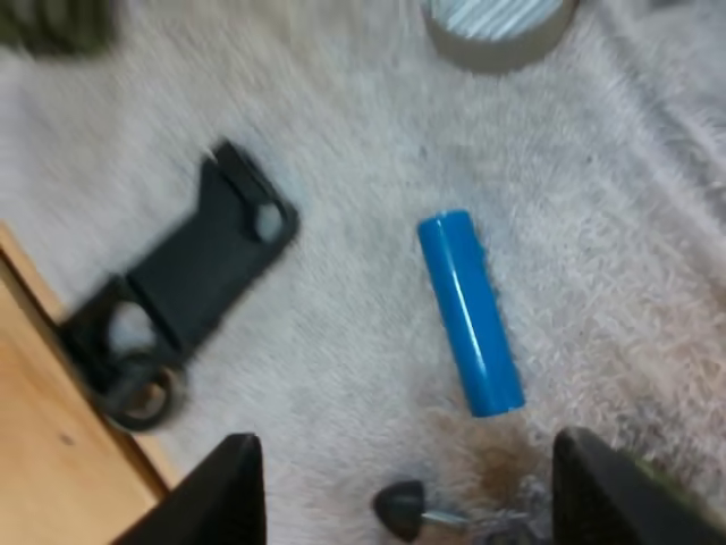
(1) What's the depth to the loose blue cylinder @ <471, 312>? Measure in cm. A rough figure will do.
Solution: I'd say 21 cm.
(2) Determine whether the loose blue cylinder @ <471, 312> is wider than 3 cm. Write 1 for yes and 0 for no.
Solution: 0
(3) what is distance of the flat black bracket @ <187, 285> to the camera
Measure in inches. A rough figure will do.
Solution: It's about 9 in away.
